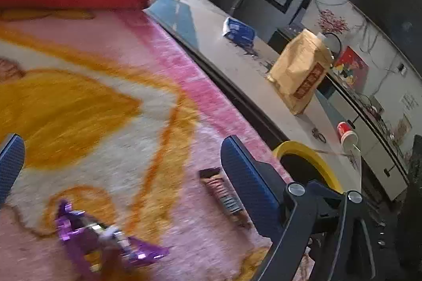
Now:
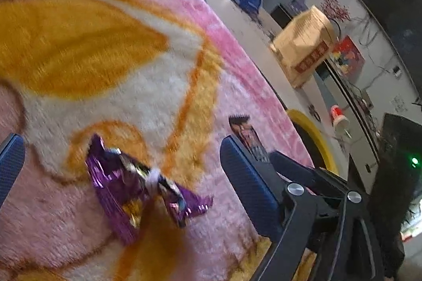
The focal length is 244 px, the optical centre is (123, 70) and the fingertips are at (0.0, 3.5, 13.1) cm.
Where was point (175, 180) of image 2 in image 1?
[141, 232]
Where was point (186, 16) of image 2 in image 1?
[162, 75]
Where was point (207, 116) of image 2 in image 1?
[176, 173]
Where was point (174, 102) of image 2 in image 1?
[142, 164]
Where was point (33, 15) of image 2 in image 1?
[14, 95]
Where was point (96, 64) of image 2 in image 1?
[70, 136]
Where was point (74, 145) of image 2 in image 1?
[49, 207]
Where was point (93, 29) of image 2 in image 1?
[68, 103]
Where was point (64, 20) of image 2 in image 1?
[42, 97]
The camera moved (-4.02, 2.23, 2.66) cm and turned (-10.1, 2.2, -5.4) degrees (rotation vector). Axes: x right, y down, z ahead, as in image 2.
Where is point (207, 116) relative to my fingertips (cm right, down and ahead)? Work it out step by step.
Match in image 1: (176, 173)
Lens distortion: noticeable, but triangulation still works here
Corrected for the turn = (176, 173) rotated by (10.1, -2.2, 5.4) degrees = (156, 129)
Disparity in x = 156 - 207 = -51 px
Pixels from centre = 156 - 123 = 33 px
Depth = (focal length * move right - pixels from centre * move ahead) / disparity = (244 * (-4.02) - 33 * 2.66) / (-51) = (-980.88 - 87.78) / (-51) = -1068.66 / (-51) = 21.0 cm
Right of the camera ~ 7.6 cm
Down from the camera ~ 4.2 cm
From the fingertips = (right, down, depth) - fingertips = (7.6, 4.2, 21.0) - (0.0, 3.5, 13.1) = (7.6, 0.7, 7.9) cm
Between the fingers? no
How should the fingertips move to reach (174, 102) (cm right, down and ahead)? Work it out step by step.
Match in image 1: (142, 164)
Lens distortion: small
Corrected for the turn = (142, 164) rotated by (10.1, -2.2, 5.4) degrees = (125, 118)
Disparity in x = 125 - 174 = -49 px
Pixels from centre = 125 - 123 = 2 px
Depth = (focal length * move right - pixels from centre * move ahead) / disparity = (244 * (-4.02) - 2 * 2.66) / (-49) = (-980.88 - 5.32) / (-49) = -986.2 / (-49) = 20.1 cm
Right of the camera = (x - centre x) * depth / focal length = (174 - 123) * 20.1 / 244 = 4.2 cm
Down from the camera = (y - centre y) * depth / focal length = (102 - 70) * 20.1 / 244 = 2.6 cm
From the fingertips = (right, down, depth) - fingertips = (4.2, 2.6, 20.1) - (0.0, 3.5, 13.1) = (4.2, -0.9, 7.0) cm
Between the fingers? no
